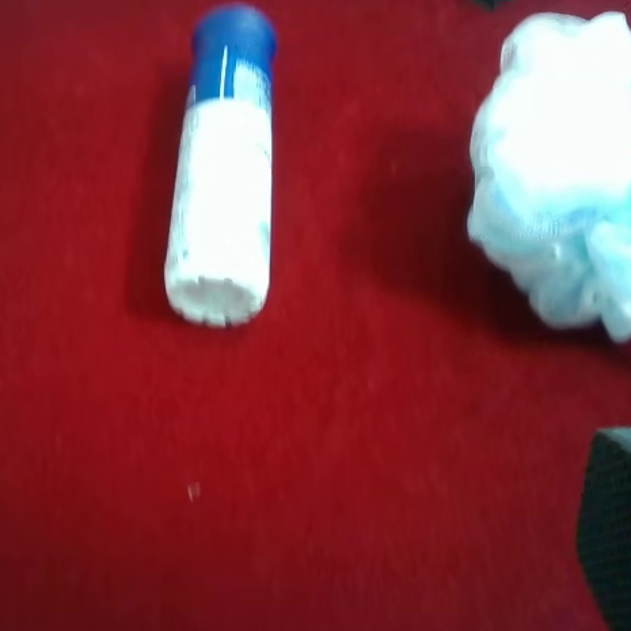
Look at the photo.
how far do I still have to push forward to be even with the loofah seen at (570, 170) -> approximately 24.5 centimeters
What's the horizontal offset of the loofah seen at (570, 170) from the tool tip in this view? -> 14.9 centimeters right
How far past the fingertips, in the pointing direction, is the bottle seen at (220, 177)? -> approximately 29.2 centimeters
